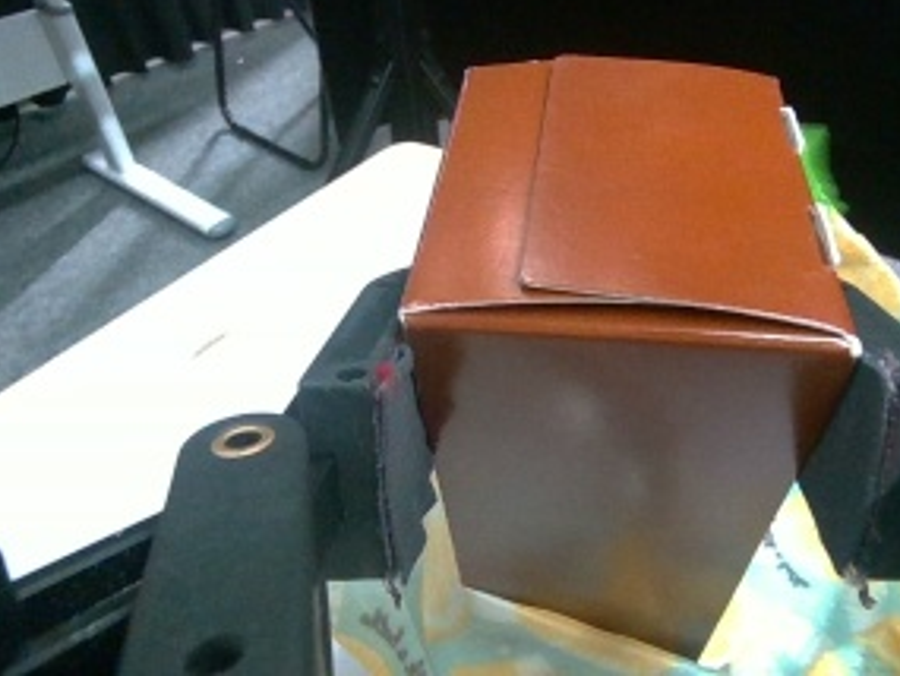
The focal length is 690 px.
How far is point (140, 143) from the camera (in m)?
1.74
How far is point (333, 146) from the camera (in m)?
1.61
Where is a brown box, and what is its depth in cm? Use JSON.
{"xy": [626, 317], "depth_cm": 8.0}
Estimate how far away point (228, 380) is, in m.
0.34
